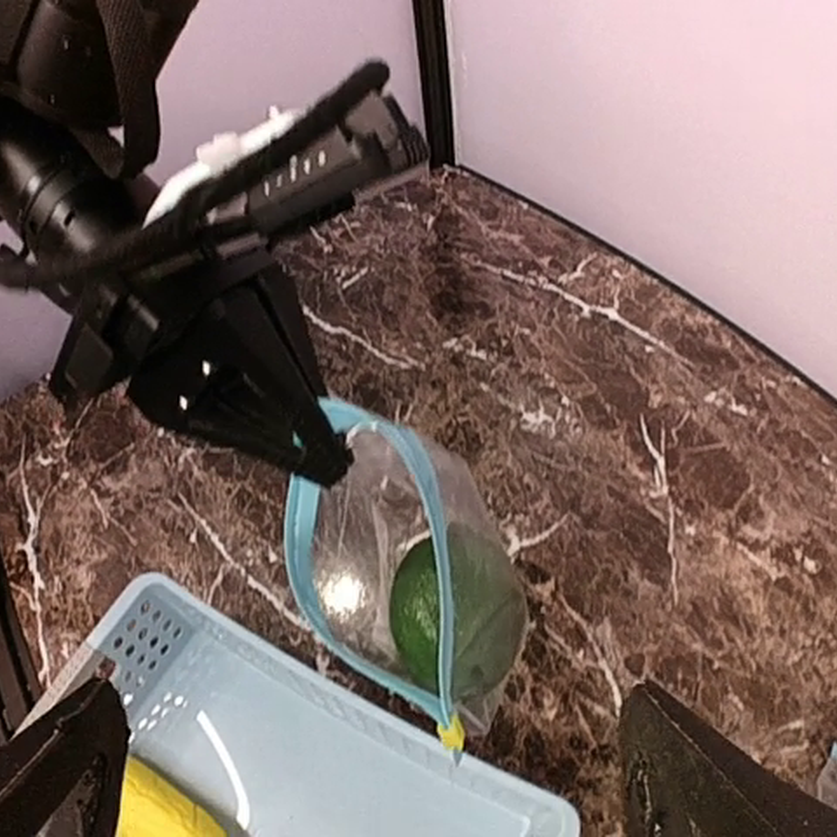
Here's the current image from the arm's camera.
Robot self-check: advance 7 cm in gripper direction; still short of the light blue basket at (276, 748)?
yes
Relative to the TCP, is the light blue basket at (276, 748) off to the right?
no
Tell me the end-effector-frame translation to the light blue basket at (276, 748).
6.3 cm to the left; 25.6 cm down; 15.9 cm forward
